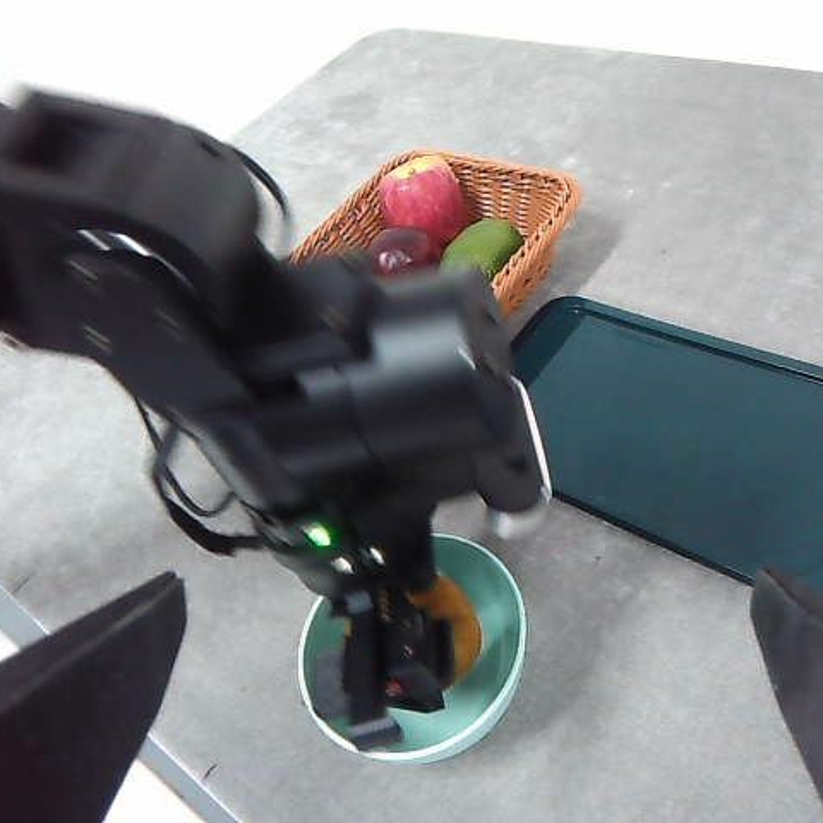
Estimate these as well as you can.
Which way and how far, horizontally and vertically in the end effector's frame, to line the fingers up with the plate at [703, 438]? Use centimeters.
right: 14.9, then down: 12.3
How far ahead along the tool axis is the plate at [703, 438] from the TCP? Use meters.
0.347
